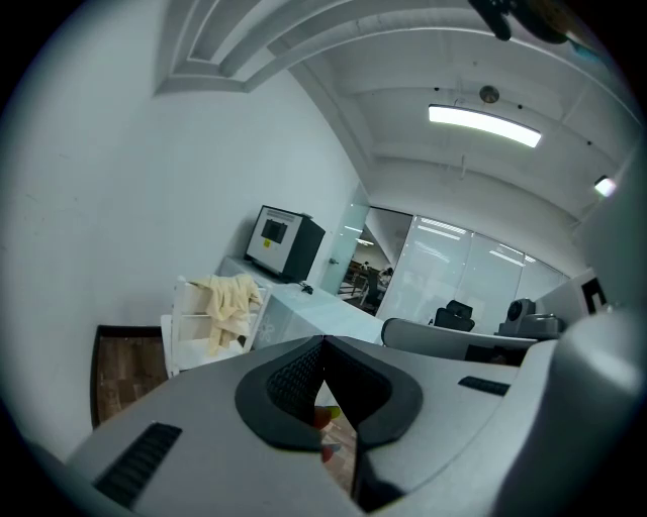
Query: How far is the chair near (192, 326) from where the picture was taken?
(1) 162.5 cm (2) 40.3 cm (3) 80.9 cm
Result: (2)
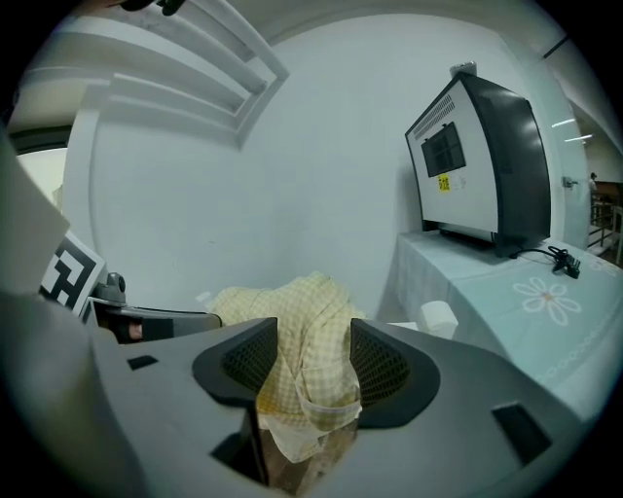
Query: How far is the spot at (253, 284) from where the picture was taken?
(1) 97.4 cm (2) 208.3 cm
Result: (1)
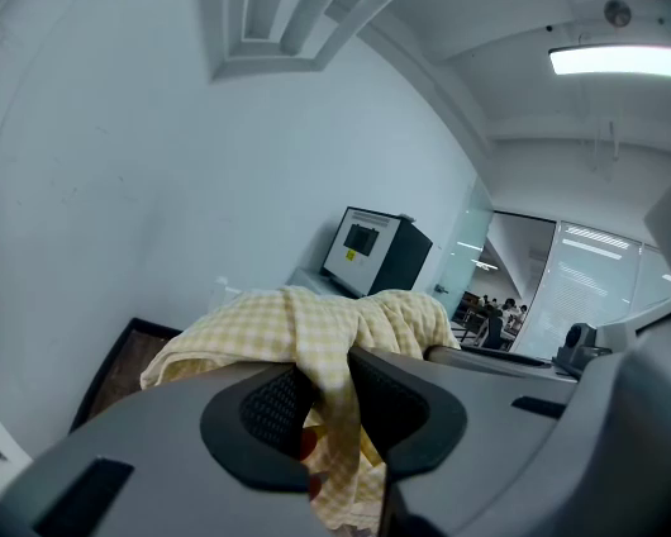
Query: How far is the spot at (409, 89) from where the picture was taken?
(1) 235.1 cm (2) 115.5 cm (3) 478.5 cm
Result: (2)
